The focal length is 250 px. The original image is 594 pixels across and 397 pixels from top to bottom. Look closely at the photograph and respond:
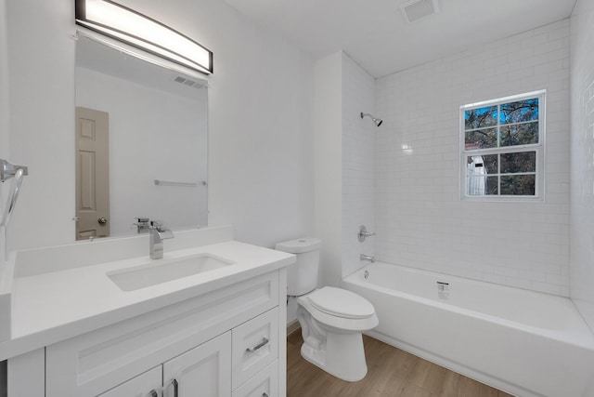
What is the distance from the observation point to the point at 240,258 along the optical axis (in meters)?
1.26

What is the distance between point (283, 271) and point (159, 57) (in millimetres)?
1353

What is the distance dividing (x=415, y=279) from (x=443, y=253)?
0.37 metres

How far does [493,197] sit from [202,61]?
102 inches

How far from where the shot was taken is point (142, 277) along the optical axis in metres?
1.19

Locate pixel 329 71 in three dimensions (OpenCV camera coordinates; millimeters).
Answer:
(315, -1214, 2434)

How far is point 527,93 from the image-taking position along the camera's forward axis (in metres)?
2.14

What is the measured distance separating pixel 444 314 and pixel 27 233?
239cm

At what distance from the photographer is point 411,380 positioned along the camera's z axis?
171 centimetres

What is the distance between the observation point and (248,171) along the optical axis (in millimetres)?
1887

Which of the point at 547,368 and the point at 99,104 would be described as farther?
the point at 547,368

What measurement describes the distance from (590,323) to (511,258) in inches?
27.4

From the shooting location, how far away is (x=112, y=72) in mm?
1257

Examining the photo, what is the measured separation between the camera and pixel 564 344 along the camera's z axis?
1412 millimetres

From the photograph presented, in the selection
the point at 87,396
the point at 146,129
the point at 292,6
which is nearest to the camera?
the point at 87,396

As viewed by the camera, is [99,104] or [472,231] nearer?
[99,104]

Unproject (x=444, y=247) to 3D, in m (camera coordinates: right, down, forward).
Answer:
(1.45, 0.49, 2.52)

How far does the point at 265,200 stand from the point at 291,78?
3.71 ft

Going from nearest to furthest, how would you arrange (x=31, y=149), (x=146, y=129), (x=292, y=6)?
(x=31, y=149) → (x=146, y=129) → (x=292, y=6)

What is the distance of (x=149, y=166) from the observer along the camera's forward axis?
1383mm

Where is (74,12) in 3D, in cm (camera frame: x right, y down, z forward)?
(-100, -83, 114)

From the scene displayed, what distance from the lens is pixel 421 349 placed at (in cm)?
194

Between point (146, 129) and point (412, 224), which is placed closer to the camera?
point (146, 129)
